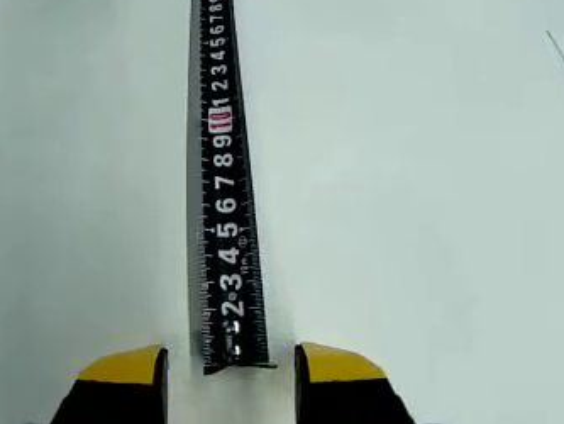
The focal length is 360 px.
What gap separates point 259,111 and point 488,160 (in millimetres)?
141

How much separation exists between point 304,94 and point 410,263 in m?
0.10

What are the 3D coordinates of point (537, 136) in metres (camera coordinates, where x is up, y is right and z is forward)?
(0.049, 0.194, 0.214)

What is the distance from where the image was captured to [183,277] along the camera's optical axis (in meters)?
0.14

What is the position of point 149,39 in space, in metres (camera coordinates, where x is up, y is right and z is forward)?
(0.094, -0.071, 0.170)

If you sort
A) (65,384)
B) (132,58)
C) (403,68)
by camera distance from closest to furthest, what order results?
(65,384), (132,58), (403,68)

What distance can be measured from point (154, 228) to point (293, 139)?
0.08 meters

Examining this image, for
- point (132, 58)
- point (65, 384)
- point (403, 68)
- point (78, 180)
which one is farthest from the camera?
point (403, 68)

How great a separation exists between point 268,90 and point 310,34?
0.05 meters

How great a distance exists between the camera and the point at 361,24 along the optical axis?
0.21 m

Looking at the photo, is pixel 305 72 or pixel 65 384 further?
pixel 305 72

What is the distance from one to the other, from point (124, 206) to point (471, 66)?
24.2 centimetres

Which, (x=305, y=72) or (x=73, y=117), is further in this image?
(x=305, y=72)

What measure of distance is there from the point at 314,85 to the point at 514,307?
166mm

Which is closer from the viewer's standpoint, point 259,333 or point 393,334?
point 259,333

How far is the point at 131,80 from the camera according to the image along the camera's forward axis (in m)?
0.16

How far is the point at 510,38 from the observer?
0.25 m

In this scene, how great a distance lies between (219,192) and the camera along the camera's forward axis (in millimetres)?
141

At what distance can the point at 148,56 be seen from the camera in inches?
6.54

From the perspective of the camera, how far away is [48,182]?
0.14 m

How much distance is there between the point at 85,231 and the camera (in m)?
0.13

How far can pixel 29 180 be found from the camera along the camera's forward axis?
0.437 ft

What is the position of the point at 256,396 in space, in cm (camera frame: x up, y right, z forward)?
(-7.3, -0.8, 12.8)
